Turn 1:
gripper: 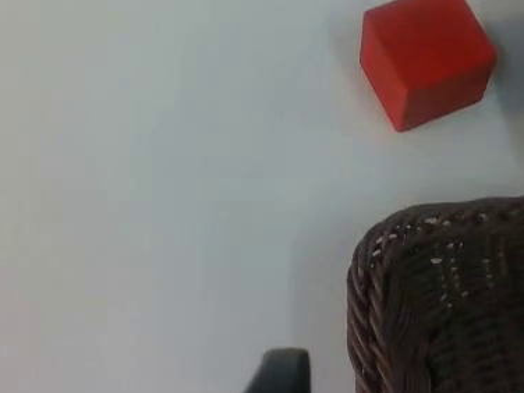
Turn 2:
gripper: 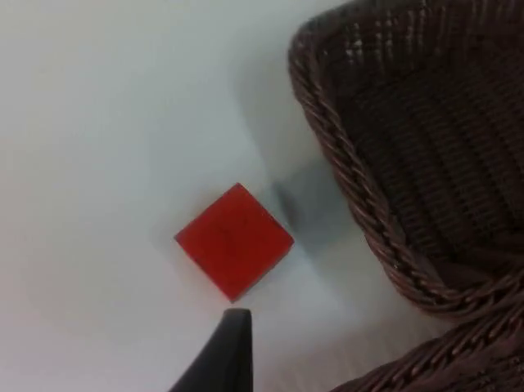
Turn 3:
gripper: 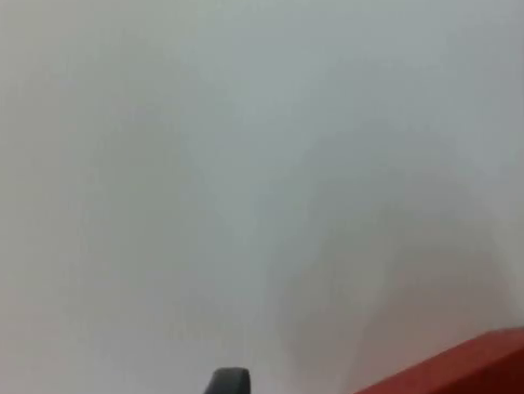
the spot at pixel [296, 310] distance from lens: 185 mm
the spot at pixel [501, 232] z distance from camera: 192 mm
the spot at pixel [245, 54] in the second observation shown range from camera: 365 mm
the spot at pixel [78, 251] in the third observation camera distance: 186 mm
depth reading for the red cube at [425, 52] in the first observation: 402 mm
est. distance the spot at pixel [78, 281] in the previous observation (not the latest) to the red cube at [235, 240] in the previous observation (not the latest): 110 mm
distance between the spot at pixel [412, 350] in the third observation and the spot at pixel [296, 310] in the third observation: 34 mm
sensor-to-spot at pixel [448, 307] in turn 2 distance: 252 mm
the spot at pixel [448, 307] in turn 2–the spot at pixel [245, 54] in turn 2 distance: 223 mm
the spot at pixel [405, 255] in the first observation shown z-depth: 354 mm
